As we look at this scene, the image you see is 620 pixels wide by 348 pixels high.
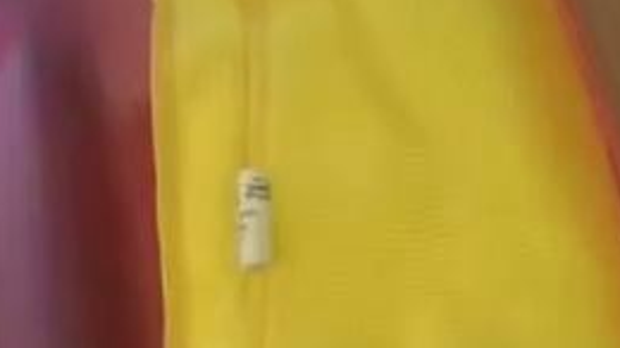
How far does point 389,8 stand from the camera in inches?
7.14

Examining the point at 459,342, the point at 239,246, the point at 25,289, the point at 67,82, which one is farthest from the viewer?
the point at 67,82

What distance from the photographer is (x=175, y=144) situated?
0.636 ft

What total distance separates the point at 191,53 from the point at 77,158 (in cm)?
9.4

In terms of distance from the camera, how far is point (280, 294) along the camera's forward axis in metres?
0.17

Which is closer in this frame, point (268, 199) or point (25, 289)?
point (268, 199)

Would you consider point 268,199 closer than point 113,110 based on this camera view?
Yes

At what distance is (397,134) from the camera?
0.558 feet

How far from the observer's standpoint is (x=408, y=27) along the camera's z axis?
17.7 centimetres

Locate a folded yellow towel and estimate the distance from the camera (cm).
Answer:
[382, 199], 16.6 cm

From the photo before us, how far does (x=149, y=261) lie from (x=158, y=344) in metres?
0.03

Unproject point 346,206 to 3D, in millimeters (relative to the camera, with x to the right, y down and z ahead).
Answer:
(8, 7, 169)

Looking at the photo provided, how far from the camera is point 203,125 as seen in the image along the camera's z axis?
0.19 metres

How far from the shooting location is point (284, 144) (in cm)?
17.9

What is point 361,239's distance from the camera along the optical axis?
165mm

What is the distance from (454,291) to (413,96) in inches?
1.77

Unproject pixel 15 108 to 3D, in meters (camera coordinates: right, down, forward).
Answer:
(-0.095, -0.020, 0.271)

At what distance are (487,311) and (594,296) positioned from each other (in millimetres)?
21
